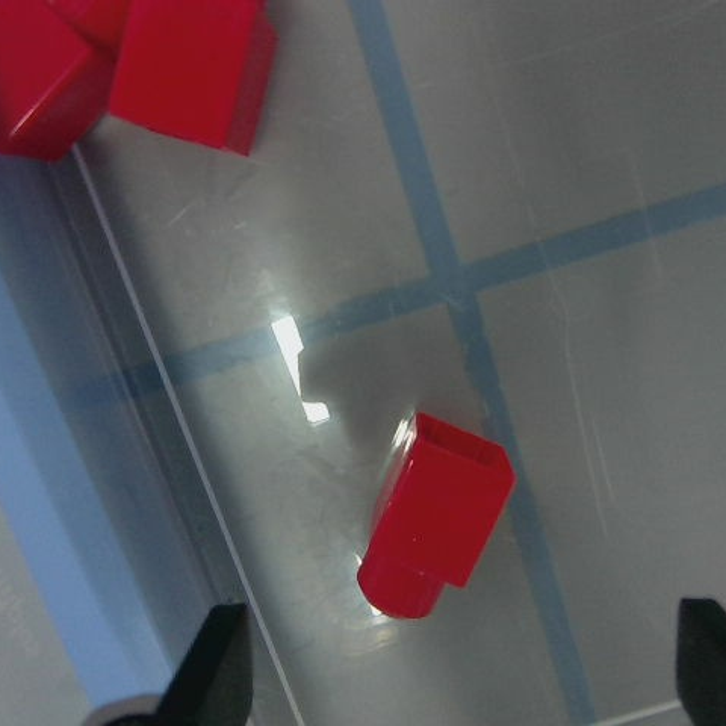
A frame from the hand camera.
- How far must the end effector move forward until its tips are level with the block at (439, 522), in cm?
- About 4 centimetres.
